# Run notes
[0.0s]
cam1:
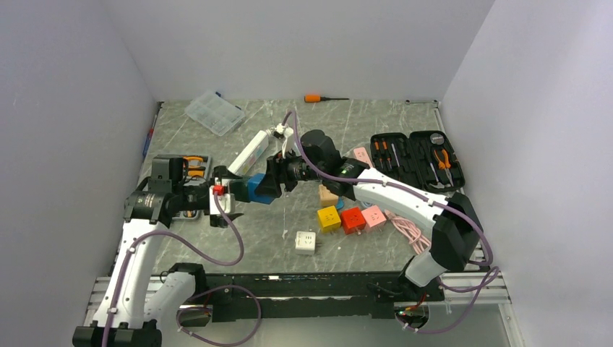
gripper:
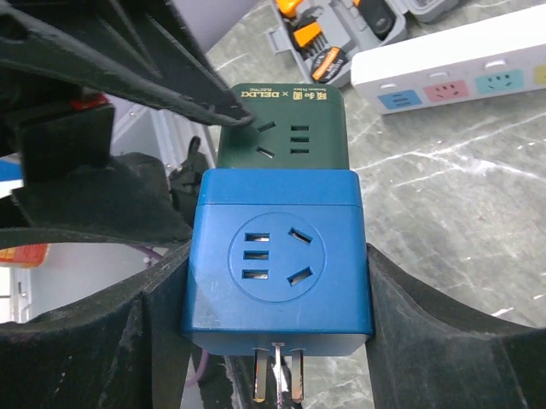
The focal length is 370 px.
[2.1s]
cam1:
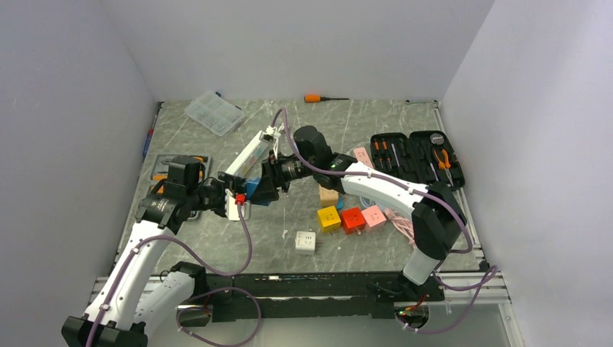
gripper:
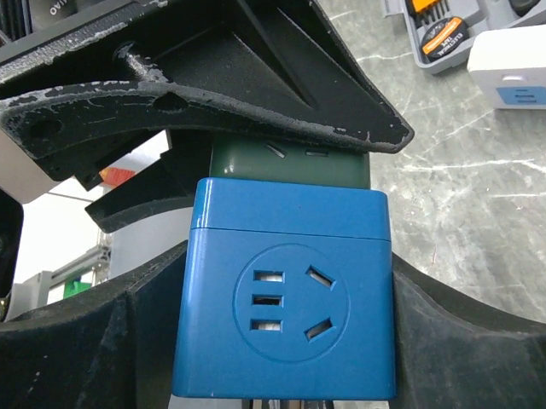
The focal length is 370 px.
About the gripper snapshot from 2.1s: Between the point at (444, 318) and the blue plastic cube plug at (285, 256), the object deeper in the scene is the blue plastic cube plug at (285, 256).
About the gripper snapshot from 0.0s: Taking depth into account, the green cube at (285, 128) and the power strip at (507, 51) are 8.1 inches apart.
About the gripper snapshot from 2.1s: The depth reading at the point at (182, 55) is 4.7 inches.
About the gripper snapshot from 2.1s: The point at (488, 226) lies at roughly 11.7 inches from the camera.
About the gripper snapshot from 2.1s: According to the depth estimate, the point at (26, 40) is 3.8 inches from the camera.
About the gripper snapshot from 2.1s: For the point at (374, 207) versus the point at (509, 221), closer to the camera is the point at (374, 207).
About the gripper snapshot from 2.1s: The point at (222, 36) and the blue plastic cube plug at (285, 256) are 3.0 inches apart.
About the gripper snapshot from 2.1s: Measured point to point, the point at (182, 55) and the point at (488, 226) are 11.1 inches apart.
